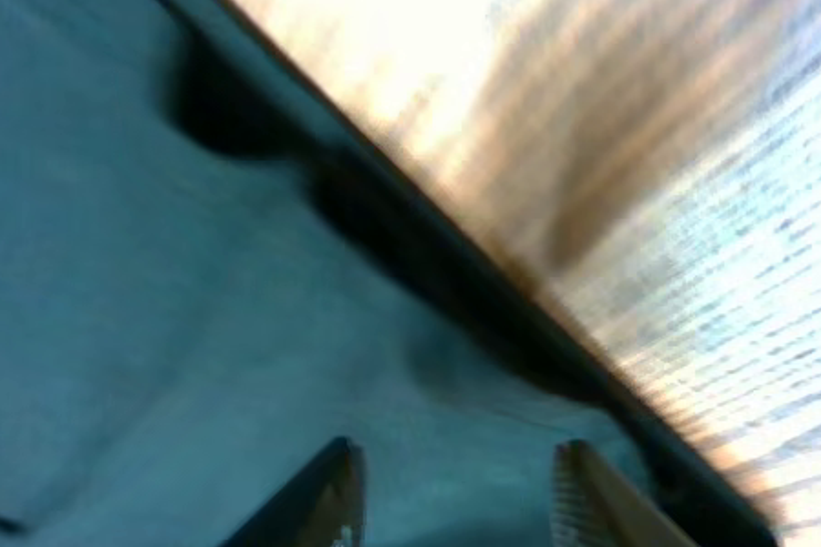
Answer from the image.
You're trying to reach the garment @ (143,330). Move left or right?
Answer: I'm going with left.
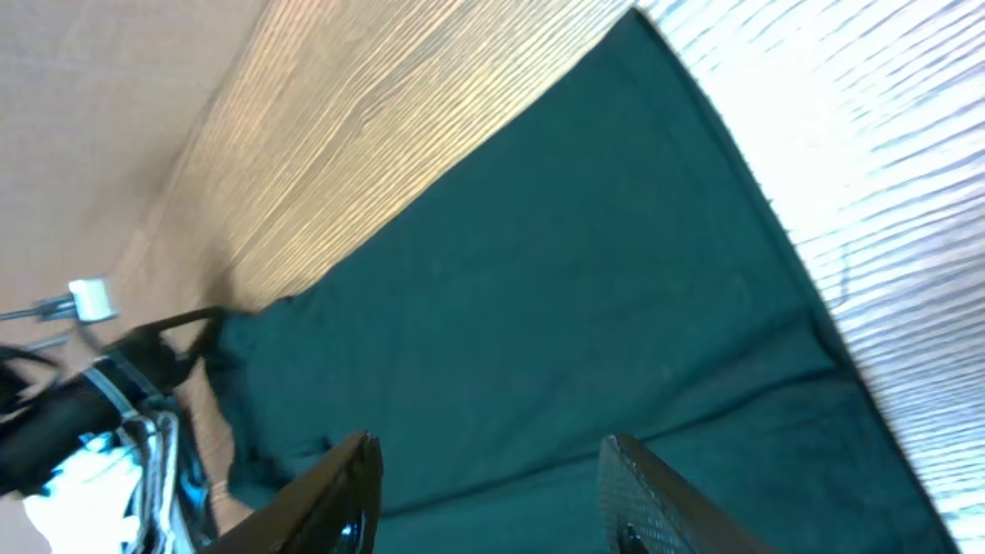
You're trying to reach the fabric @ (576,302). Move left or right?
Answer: I'm going with right.
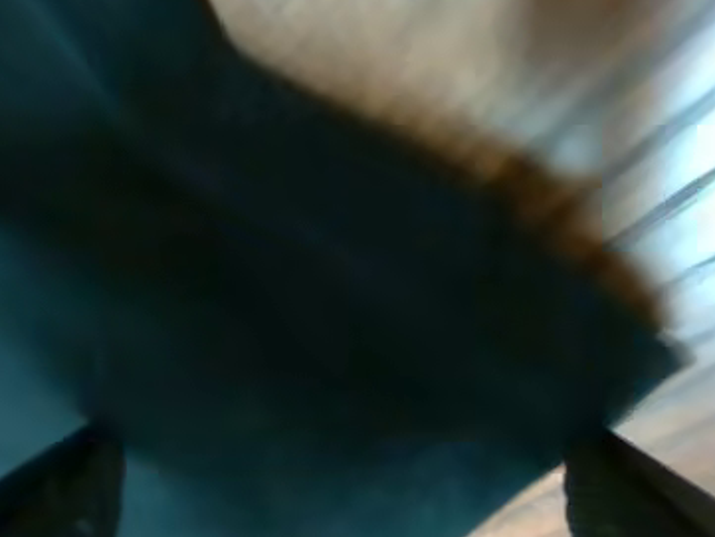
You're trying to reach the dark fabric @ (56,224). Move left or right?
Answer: I'm going with left.
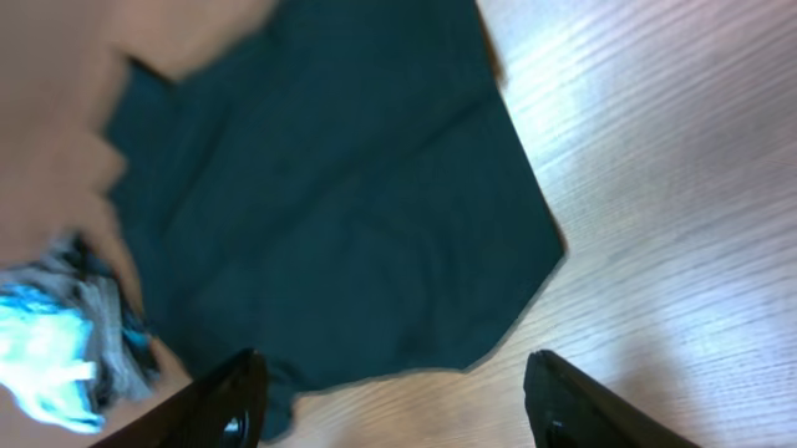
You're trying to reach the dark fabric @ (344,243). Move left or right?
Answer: I'm going with left.
